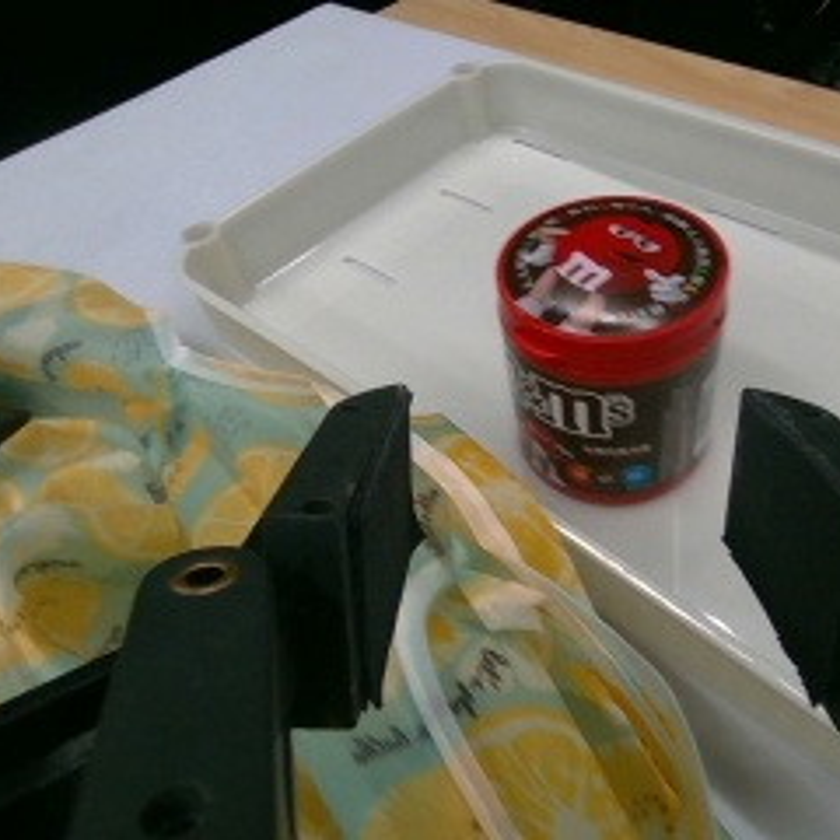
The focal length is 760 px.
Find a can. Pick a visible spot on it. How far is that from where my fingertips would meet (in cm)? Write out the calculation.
Where the fingertips would meet: pixel (565, 478), depth: about 11.2 cm
Can: pixel (614, 344), depth: about 19.1 cm
Forward = object depth - fingertip depth = 19.1 - 11.2 = 7.9 cm
Right of the fingertips: about 1.9 cm
Down from the fingertips: about -2.8 cm
Straight-line distance = sqrt(forward^2 + right^2 + down^2) = sqrt(7.9^2 + 1.9^2 + (-2.8)^2) = 8.6 cm
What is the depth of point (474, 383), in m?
0.29
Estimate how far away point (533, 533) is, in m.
0.17
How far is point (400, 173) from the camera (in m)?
0.38
